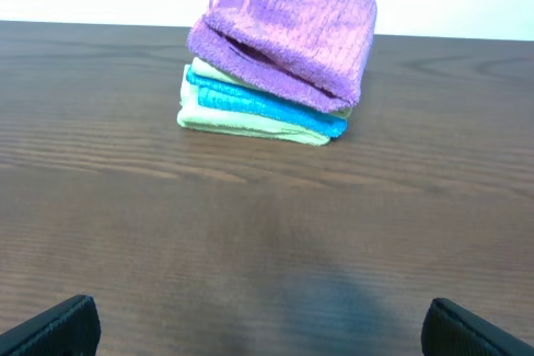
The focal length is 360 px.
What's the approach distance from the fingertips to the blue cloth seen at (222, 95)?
27.1 centimeters
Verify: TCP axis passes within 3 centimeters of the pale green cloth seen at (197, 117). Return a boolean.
False
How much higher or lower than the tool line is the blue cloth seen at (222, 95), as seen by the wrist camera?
Up 0.3 centimeters
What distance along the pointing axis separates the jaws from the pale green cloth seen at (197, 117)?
27.3 centimeters
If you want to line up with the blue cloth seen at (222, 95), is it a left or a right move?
Left
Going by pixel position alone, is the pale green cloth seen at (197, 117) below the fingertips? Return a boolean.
False
